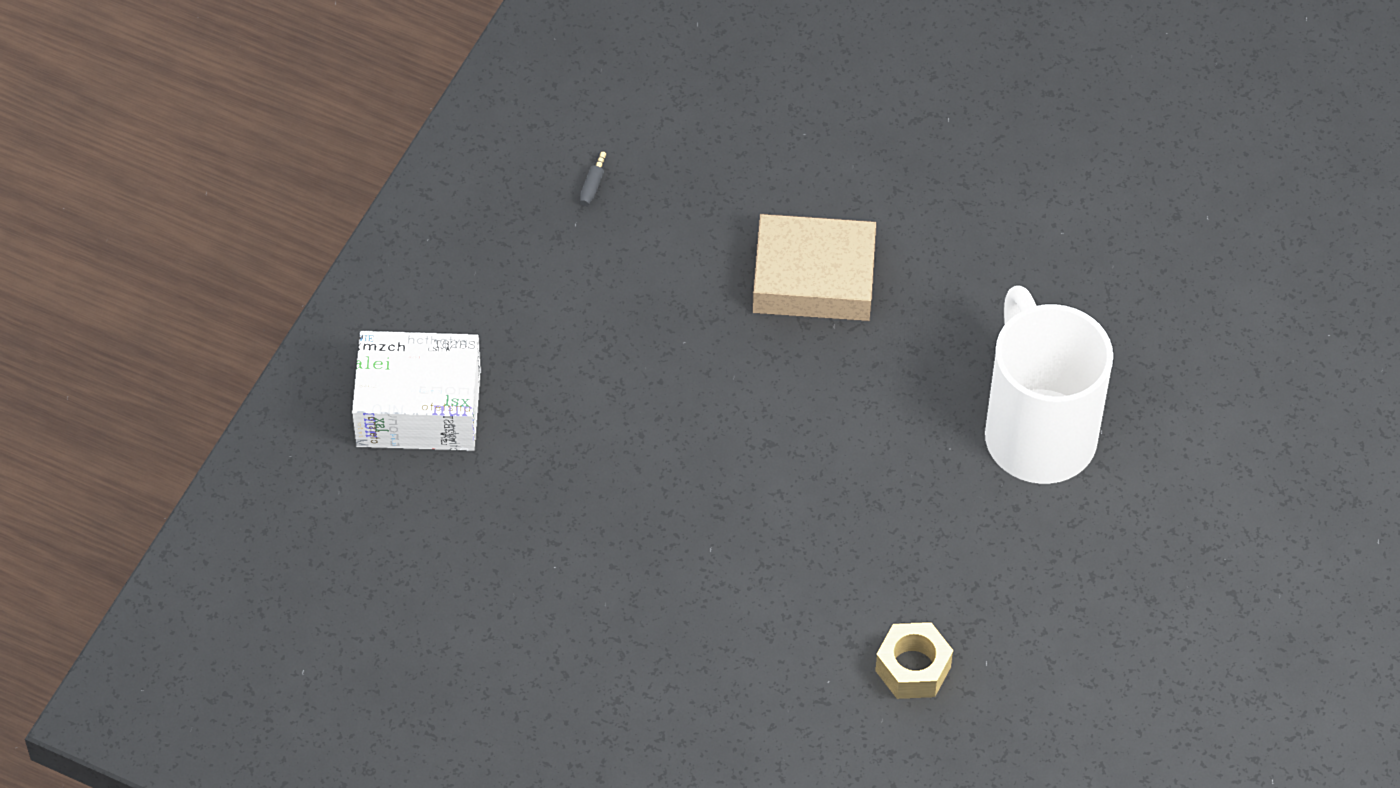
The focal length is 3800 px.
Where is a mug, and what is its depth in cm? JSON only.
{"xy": [1046, 390], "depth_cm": 233.3}
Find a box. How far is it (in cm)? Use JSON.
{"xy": [814, 267], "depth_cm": 235.8}
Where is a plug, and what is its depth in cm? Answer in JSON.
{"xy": [592, 181], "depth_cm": 241.0}
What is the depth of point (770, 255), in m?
2.363
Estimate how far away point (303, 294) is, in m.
3.295
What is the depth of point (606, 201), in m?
2.413
